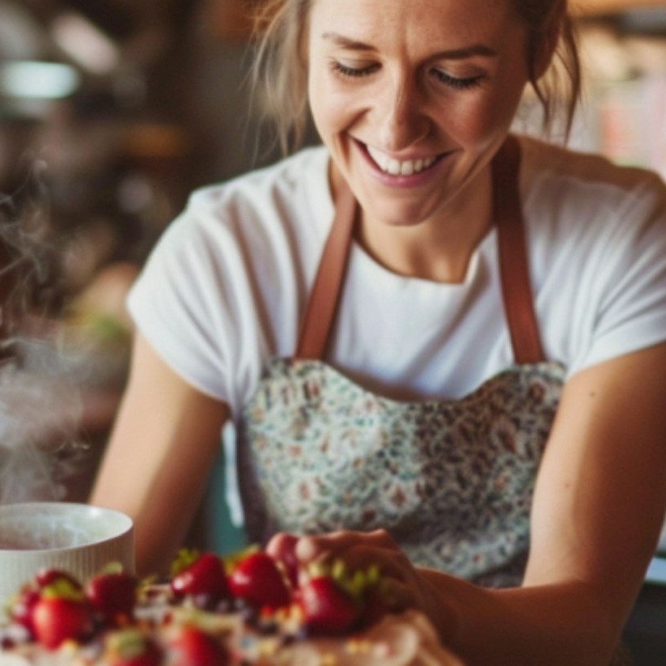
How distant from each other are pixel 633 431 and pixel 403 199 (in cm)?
30

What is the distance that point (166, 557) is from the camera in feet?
4.72

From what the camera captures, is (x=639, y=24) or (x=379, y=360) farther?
(x=639, y=24)

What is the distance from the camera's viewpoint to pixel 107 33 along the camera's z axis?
346cm

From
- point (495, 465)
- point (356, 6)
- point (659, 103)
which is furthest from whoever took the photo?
point (659, 103)

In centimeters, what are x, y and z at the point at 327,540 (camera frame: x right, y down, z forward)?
(0, 14, 100)

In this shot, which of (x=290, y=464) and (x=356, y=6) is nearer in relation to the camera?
(x=356, y=6)

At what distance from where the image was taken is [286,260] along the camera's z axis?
1.50 metres

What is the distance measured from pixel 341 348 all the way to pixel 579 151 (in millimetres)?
345

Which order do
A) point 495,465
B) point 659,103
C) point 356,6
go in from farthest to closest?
1. point 659,103
2. point 495,465
3. point 356,6

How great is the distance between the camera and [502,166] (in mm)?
1541

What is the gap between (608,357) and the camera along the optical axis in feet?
4.59

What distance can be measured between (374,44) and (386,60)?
0.06 feet

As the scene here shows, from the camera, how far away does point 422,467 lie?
1.48 m

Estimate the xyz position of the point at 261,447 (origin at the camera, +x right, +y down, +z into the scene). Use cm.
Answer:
(-7, 12, 153)

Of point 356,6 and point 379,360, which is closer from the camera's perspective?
point 356,6

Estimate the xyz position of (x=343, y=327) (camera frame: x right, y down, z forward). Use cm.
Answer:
(1, -1, 152)

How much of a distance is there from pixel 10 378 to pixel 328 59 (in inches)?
48.5

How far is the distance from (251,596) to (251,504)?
0.64 meters

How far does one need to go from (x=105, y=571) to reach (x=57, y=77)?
2.55 m

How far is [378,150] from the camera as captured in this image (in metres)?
1.30

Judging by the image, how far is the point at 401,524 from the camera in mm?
1501

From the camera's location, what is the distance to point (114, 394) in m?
3.02
